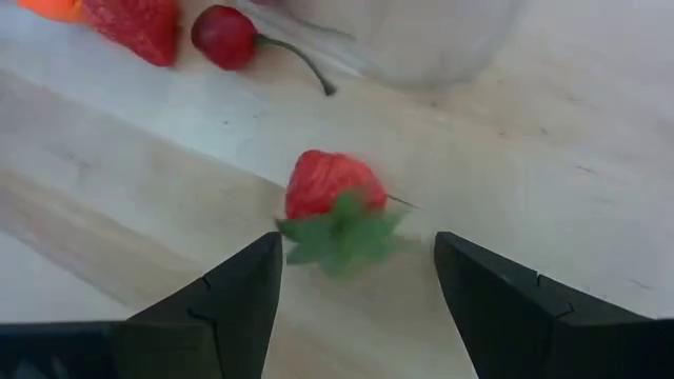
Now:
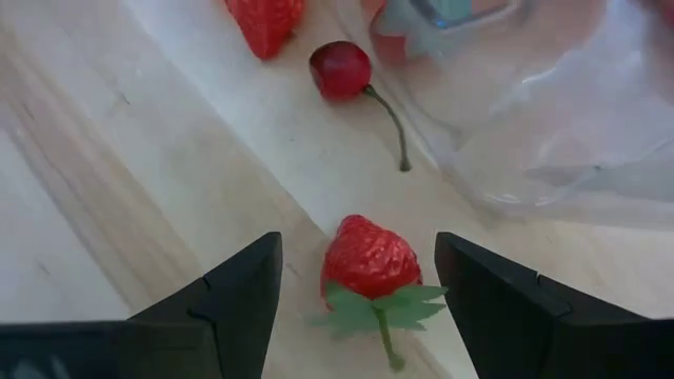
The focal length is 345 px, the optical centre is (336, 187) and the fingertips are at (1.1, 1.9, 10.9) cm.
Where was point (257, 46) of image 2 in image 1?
[152, 57]
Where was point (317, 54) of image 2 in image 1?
[194, 32]
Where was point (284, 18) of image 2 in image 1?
[155, 16]
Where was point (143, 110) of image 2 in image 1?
[101, 164]
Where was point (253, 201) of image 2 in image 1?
[220, 192]
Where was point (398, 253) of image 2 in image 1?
[344, 168]
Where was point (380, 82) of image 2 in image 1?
[267, 24]
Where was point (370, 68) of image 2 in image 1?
[247, 19]
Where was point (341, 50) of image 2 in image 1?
[209, 16]
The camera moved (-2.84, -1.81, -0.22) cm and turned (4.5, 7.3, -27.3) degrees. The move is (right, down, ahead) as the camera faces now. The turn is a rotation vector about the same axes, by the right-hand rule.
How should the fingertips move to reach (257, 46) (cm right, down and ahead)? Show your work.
Match in image 1: (152, 57)
Lens distortion: small
With the camera's turn undone = (152, 57) rotated by (-4.5, -7.3, 27.3) degrees = (180, -2)
Disparity in x = 180 - 257 = -77 px
Pixels from centre = 180 - 336 = -156 px
Depth = (focal length * move right - pixels from centre * move ahead) / disparity = (345 * (-2.84) - (-156) * (-0.22)) / (-77) = (-979.8 - 34.32) / (-77) = -1014.12 / (-77) = 13.2 cm
Right of the camera = (x - centre x) * depth / focal length = (257 - 336) * 13.2 / 345 = -3.0 cm
Down from the camera = (y - centre y) * depth / focal length = (46 - 187) * 13.2 / 345 = -5.4 cm
Offset = (right, down, depth) - fingertips = (-3.0, -5.4, 13.2) - (1.1, 1.9, 10.9) = (-4.1, -7.3, 2.3) cm
Between the fingers? no
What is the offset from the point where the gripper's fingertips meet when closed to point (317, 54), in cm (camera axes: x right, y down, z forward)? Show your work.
Match in image 1: (194, 32)
Lens distortion: small
With the camera's turn undone = (194, 32) rotated by (-4.5, -7.3, 27.3) degrees = (232, -1)
Disparity in x = 232 - 317 = -85 px
Pixels from centre = 232 - 336 = -104 px
Depth = (focal length * move right - pixels from centre * move ahead) / disparity = (345 * (-2.84) - (-104) * (-0.22)) / (-85) = (-979.8 - 22.88) / (-85) = -1002.68 / (-85) = 11.8 cm
Right of the camera = (x - centre x) * depth / focal length = (317 - 336) * 11.8 / 345 = -0.6 cm
Down from the camera = (y - centre y) * depth / focal length = (54 - 187) * 11.8 / 345 = -4.5 cm
Offset = (right, down, depth) - fingertips = (-0.6, -4.5, 11.8) - (1.1, 1.9, 10.9) = (-1.7, -6.4, 0.9) cm
Between the fingers? no
